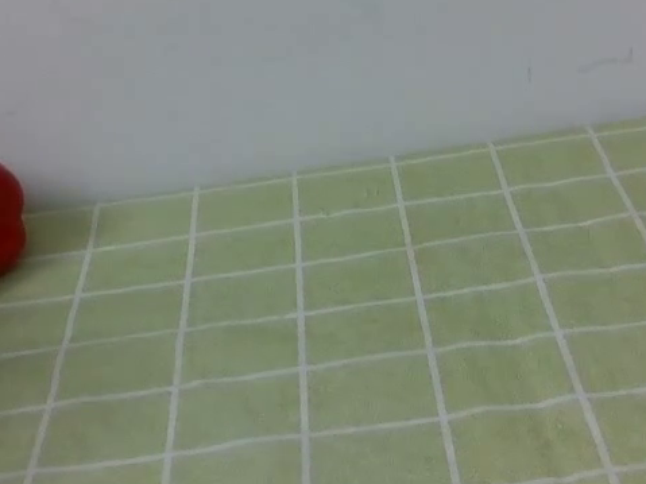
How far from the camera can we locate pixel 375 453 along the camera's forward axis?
39.9 centimetres

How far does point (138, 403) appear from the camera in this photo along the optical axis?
17.46 inches

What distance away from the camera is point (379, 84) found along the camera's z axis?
0.577 m

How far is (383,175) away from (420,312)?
0.396 feet

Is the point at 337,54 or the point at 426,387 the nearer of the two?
the point at 426,387

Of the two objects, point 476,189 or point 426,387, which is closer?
point 426,387

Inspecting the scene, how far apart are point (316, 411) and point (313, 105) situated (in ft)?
0.649

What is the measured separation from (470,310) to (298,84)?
0.161 m

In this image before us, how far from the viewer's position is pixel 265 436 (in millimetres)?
417

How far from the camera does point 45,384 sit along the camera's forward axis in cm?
46.3

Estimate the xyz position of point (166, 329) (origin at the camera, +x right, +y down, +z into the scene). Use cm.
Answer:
(-6.2, 3.5, 48.6)

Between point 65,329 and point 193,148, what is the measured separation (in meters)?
0.128

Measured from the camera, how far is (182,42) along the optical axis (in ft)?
1.834

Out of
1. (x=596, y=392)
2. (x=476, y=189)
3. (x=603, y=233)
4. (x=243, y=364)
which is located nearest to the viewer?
(x=596, y=392)

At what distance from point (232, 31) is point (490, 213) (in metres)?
0.143

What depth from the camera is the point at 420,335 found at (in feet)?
1.499

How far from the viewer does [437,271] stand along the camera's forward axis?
49.5 cm

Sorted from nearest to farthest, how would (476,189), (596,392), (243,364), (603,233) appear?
1. (596,392)
2. (243,364)
3. (603,233)
4. (476,189)

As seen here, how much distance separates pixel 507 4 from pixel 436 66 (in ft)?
0.139

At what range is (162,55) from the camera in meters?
0.562

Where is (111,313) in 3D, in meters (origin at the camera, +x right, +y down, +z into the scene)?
(-0.087, 0.030, 0.503)

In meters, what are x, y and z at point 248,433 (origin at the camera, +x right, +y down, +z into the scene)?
(-0.026, 0.066, 0.419)
